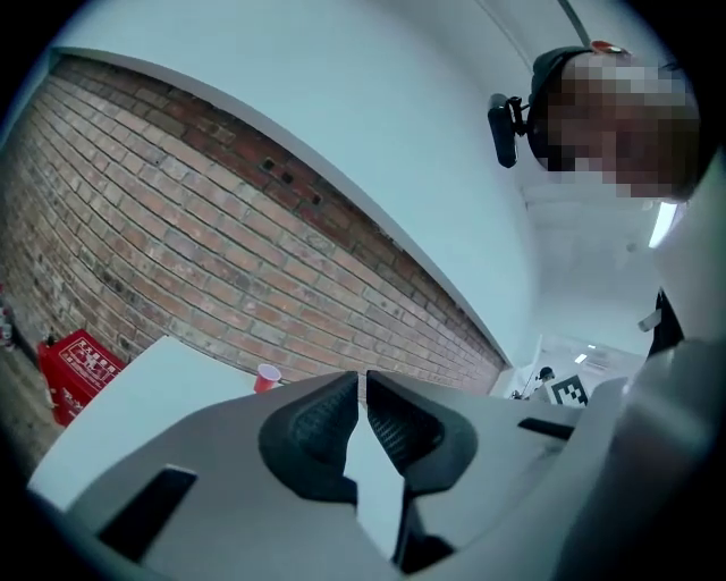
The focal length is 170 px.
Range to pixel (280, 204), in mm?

508 mm

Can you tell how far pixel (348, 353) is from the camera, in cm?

72.1 cm

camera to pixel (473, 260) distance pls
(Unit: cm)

84.8 cm

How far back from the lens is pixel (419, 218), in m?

0.609 m

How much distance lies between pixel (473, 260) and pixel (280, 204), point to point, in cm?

95.8 cm

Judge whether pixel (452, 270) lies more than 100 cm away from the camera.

No

